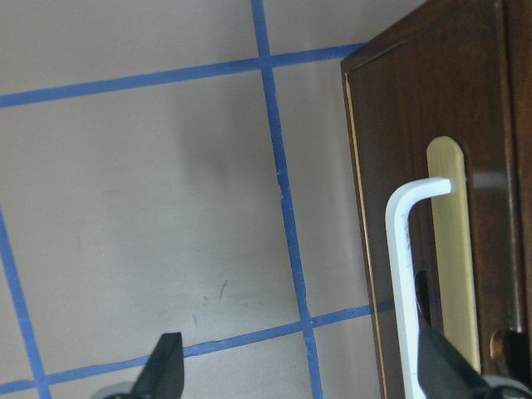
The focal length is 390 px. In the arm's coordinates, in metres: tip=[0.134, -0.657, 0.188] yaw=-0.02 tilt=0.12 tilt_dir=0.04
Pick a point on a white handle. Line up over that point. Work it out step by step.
White handle: pixel (408, 275)
Where the gripper would land: (258, 243)
Gap right in the picture ≈ 0.069 m
Gap up in the picture ≈ 0.010 m, after correcting for the viewing angle (in raw pixels, the point is below the landing spot)
Picture right, in the arm's axes = (cos(yaw), sin(yaw)) = (cos(-0.02), sin(-0.02)) = (1.000, -0.020)
Picture up, in the arm's axes = (-sin(yaw), cos(yaw)) = (0.020, 1.000)
Move = gap right × picture right + gap up × picture up = 0.069 × (1.000, -0.020) + 0.010 × (0.020, 1.000) = (0.069, 0.009) m
New position = tip + move = (0.134, -0.657) + (0.069, 0.009) = (0.203, -0.648) m
Length of the move = √(0.069² + 0.009²) = 0.070 m
Already lined up (within 0.02 m)? 0.070 ≥ 0.02, so no
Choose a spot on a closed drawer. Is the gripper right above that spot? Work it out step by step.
Closed drawer: pixel (390, 126)
Where the gripper would land: (258, 243)
Gap right in the picture ≈ 0.083 m
Gap up in the picture ≈ 0.096 m
Picture right, in the arm's axes = (cos(yaw), sin(yaw)) = (cos(-0.02), sin(-0.02)) = (1.000, -0.020)
Picture up, in the arm's axes = (-sin(yaw), cos(yaw)) = (0.020, 1.000)
Move = gap right × picture right + gap up × picture up = 0.083 × (1.000, -0.020) + 0.096 × (0.020, 1.000) = (0.085, 0.094) m
New position = tip + move = (0.134, -0.657) + (0.085, 0.094) = (0.219, -0.563) m
Length of the move = √(0.085² + 0.094²) = 0.127 m
Lined up (within 0.02 m)? 0.127 ≥ 0.02, so no
